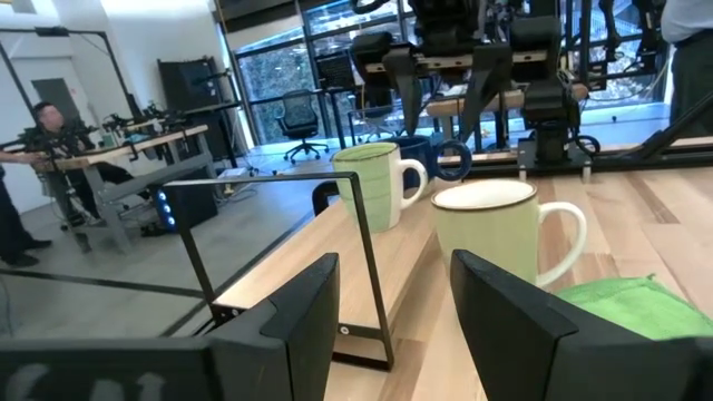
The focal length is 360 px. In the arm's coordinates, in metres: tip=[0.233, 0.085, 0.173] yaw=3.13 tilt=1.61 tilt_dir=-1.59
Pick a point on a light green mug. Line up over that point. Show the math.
Light green mug: at (372, 159)
Spot straight below the gripper: below the picture
Gap right in the picture ≈ -0.001 m
Gap up in the picture ≈ 0.333 m
Picture right, in the arm's axes = (cos(yaw), sin(yaw)) = (cos(3.13), sin(3.13)) = (-1.000, 0.012)
Picture up, in the arm's axes = (-sin(yaw), cos(yaw)) = (-0.012, -1.000)
Move = gap right * picture right + gap up * picture up = -0.001 * (-1.000, 0.012) + 0.333 * (-0.012, -1.000) = (-0.003, -0.333) m
Goal = tip + move = (0.233, 0.085) + (-0.003, -0.333) = (0.230, -0.248) m
Length of the move = sqrt((-0.003)^2 + (-0.333)^2) = 0.333 m
Lined up already (within 0.02 m)? 0.333 >= 0.02, so no
